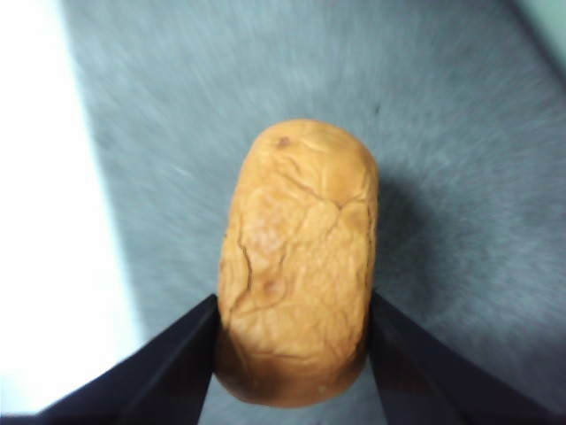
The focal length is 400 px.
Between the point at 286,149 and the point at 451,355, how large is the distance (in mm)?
69

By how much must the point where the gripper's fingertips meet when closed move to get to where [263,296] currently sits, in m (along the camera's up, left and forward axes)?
(0.008, 0.008, -0.021)

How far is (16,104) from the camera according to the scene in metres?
0.239

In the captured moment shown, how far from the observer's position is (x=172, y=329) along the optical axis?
3.84 inches

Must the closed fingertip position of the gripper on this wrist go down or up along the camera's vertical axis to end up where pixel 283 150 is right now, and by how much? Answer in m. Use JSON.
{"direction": "up", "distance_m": 0.048}

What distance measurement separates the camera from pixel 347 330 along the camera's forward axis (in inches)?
4.01

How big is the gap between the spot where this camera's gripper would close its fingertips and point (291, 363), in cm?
2.6

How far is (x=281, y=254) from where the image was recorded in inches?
4.12

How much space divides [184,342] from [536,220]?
0.150 meters

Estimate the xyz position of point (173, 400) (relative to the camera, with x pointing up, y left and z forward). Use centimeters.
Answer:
(-4.1, 2.5, 8.6)

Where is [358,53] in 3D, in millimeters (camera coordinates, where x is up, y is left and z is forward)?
(81, -35, 205)

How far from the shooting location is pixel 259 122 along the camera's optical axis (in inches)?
8.08

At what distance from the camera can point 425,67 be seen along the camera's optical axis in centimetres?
19.5

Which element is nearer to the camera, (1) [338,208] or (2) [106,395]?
(2) [106,395]

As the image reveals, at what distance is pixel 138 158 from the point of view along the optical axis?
212 millimetres

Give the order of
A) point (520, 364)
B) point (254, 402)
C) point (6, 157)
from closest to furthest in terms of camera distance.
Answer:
point (254, 402) < point (520, 364) < point (6, 157)

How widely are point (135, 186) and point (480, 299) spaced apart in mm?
171

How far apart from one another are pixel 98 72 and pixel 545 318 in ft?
0.837

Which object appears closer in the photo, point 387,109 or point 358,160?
point 358,160

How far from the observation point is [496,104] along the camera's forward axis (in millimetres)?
183

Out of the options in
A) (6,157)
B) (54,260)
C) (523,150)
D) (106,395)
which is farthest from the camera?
(6,157)

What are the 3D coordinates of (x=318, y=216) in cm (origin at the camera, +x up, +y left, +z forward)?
(-0.1, -0.8, 10.9)

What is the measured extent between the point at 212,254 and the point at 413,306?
9.4 cm

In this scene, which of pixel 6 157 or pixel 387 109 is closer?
pixel 387 109

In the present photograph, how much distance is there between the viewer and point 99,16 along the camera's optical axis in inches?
9.52

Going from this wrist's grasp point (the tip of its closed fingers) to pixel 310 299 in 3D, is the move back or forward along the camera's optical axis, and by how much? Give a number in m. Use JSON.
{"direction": "back", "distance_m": 0.021}

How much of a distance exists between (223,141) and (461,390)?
0.537 ft
